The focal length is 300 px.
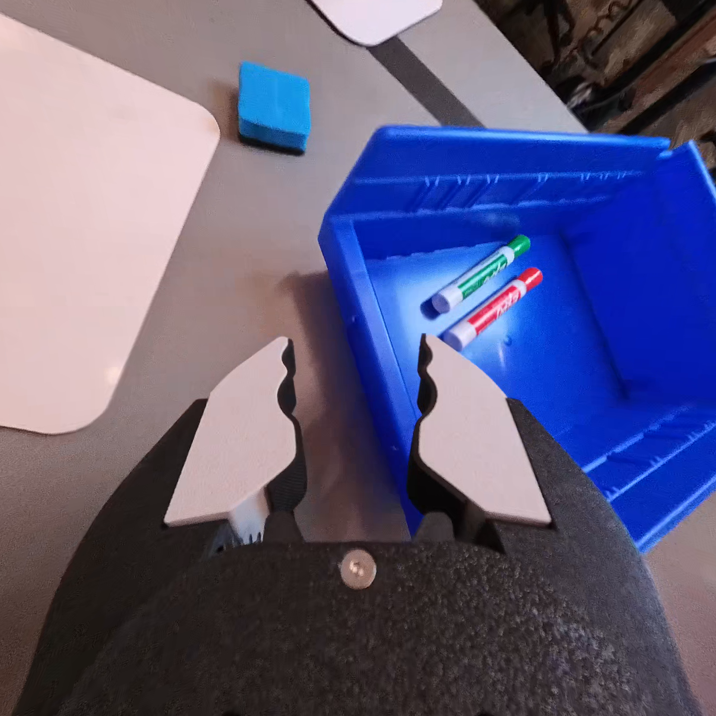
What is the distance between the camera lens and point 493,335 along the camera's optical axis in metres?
0.260

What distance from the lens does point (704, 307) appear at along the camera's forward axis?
23.9cm

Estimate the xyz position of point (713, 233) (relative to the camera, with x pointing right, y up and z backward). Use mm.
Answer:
(272, 95, -230)

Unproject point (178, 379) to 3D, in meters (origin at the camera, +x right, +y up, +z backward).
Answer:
(-0.105, -0.012, -0.176)

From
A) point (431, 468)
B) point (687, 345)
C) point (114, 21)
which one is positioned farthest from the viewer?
point (687, 345)

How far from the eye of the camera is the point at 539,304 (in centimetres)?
28.6

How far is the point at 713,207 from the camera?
8.89 inches

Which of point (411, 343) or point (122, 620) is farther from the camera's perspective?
point (411, 343)

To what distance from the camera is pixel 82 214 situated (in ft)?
0.576

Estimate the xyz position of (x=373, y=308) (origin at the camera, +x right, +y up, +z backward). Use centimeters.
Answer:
(0.8, 2.8, -16.9)

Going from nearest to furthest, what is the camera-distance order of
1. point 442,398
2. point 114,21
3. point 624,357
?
point 442,398, point 114,21, point 624,357

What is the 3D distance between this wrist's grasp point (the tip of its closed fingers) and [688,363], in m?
0.301

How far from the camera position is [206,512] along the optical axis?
0.202 feet

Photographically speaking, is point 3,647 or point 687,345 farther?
point 687,345

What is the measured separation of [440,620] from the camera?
4.4 centimetres

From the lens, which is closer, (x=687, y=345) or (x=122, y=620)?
(x=122, y=620)

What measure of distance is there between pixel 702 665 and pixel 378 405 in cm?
40.4

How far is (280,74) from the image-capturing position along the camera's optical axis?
0.218 m

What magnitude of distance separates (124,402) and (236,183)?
0.161 meters

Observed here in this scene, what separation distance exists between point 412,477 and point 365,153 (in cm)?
14.0

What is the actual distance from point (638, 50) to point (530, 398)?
337.3 centimetres

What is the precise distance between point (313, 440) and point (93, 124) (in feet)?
0.793

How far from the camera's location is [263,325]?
0.654 feet

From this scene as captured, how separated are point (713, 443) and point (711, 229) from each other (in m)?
0.162

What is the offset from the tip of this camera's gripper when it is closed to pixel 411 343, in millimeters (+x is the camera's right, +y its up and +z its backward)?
(42, 3, -88)

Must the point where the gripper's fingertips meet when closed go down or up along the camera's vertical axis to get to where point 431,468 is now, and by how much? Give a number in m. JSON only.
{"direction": "down", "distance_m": 0.034}

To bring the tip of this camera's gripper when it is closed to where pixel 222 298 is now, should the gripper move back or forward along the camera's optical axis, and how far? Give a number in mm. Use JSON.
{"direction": "forward", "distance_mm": 49}
